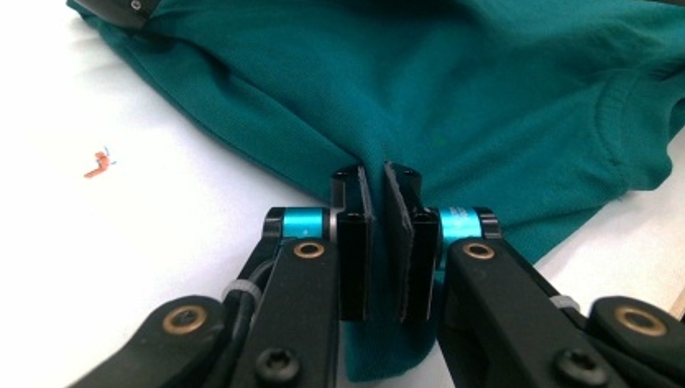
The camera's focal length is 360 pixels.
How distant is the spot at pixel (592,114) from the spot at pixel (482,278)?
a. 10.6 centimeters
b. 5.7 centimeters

a

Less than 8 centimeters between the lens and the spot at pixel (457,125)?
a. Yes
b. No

b

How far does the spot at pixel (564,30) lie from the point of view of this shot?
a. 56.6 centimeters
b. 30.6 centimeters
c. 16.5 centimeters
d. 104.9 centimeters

c

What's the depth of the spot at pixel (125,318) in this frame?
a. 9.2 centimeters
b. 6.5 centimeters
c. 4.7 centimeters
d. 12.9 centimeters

a

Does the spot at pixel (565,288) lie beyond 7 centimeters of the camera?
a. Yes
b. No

a

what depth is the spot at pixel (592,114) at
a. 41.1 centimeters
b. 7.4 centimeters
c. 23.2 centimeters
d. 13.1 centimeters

d

